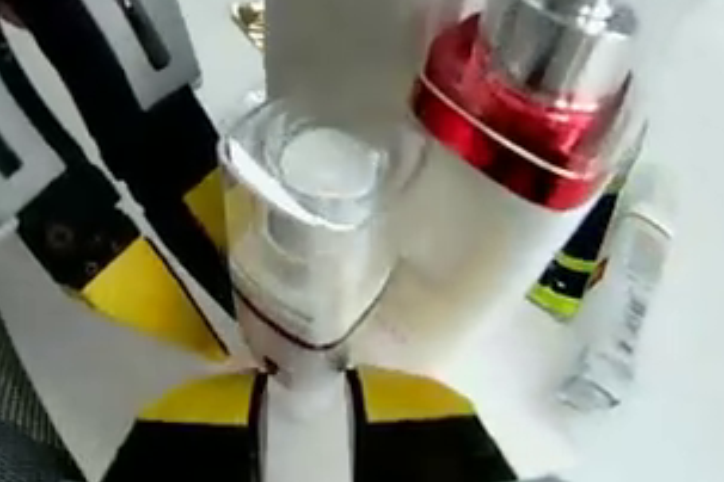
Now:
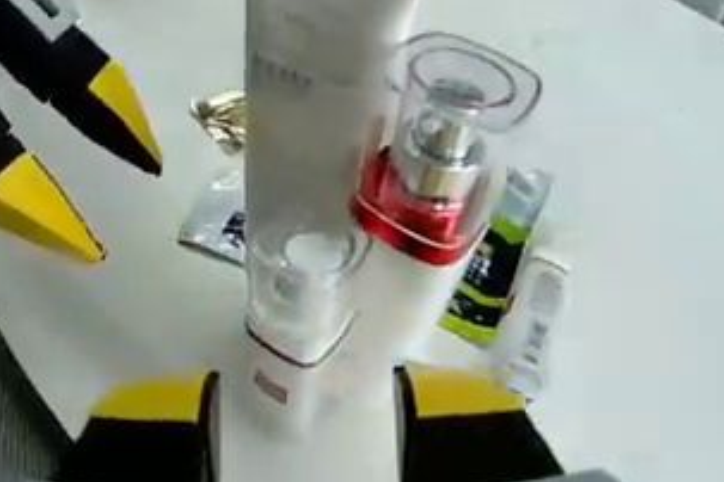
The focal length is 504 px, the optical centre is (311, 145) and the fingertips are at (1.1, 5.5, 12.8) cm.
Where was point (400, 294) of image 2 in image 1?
[483, 239]
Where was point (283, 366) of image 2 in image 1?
[282, 343]
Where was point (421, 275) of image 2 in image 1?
[521, 213]
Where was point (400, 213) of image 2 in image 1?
[493, 111]
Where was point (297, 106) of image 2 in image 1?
out of view
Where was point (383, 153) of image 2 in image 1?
[468, 18]
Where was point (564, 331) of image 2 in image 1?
[660, 313]
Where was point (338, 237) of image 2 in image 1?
[372, 142]
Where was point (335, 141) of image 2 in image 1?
[390, 1]
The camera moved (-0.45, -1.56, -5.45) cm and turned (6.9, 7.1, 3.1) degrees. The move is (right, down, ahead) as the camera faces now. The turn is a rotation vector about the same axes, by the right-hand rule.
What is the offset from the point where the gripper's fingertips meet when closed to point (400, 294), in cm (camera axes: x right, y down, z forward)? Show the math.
Match in image 1: (483, 239)
Lens distortion: too large to triangulate
Depth ~ 14.3 cm
Right of the camera ~ 2.6 cm
Down from the camera ~ 4.4 cm
Offset = (right, down, depth) - fingertips = (2.6, 4.4, 14.3) - (1.1, 5.5, 12.8) = (1.5, -1.1, 1.5) cm
Between the fingers? no
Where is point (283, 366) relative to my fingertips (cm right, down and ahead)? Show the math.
Match in image 1: (282, 343)
Lens distortion: too large to triangulate
Depth ~ 15.0 cm
Right of the camera ~ -0.9 cm
Down from the camera ~ 7.1 cm
Offset = (right, down, depth) - fingertips = (-0.9, 7.1, 15.0) - (1.1, 5.5, 12.8) = (-2.0, 1.6, 2.2) cm
Between the fingers? no
